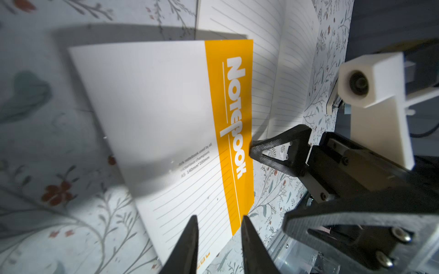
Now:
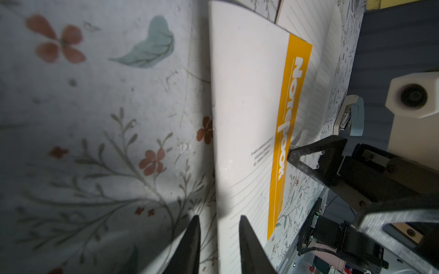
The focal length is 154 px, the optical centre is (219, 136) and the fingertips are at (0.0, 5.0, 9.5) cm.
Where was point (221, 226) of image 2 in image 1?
[151, 234]
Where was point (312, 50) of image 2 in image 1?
[255, 44]
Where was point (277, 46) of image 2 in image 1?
[187, 59]
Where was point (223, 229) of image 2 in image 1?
[154, 236]
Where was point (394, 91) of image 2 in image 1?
[342, 78]
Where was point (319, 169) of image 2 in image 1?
[288, 160]
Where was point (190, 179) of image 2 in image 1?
[112, 198]
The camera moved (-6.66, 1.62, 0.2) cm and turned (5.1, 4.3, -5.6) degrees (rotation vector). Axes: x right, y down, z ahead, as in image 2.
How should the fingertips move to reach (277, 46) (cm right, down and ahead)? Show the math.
Same point in image 1: (187, 59)
Lens distortion: small
With the camera's turn undone = (187, 59) rotated by (-5.1, -4.3, 5.6) degrees = (183, 71)
Parallax in x = 183 - 277 = -94 px
Pixels from centre = 183 - 219 = -36 px
Depth = (focal length * move right - pixels from centre * move ahead) / parallax = (154 * (-6.66) - (-36) * 0.2) / (-94) = (-1025.64 - (-7.2)) / (-94) = -1018.44 / (-94) = 10.8 cm
Right of the camera ~ 4.1 cm
Down from the camera ~ -5.9 cm
Offset = (right, down, depth) - fingertips = (4.1, -5.9, 10.8) - (0.0, 5.0, 9.5) = (4.1, -10.9, 1.3) cm
Between the fingers? no
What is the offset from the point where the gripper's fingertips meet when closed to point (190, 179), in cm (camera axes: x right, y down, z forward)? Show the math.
Same point in image 1: (112, 198)
Lens distortion: small
With the camera's turn undone = (112, 198) rotated by (-5.1, -4.3, 5.6) degrees = (82, 206)
Parallax in x = 82 - 190 = -108 px
Pixels from centre = 82 - 219 = -137 px
Depth = (focal length * move right - pixels from centre * move ahead) / parallax = (154 * (-6.66) - (-137) * 0.2) / (-108) = (-1025.64 - (-27.4)) / (-108) = -998.24 / (-108) = 9.2 cm
Right of the camera ~ -1.7 cm
Down from the camera ~ 2.4 cm
Offset = (right, down, depth) - fingertips = (-1.7, 2.4, 9.2) - (0.0, 5.0, 9.5) = (-1.7, -2.6, -0.3) cm
Between the fingers? no
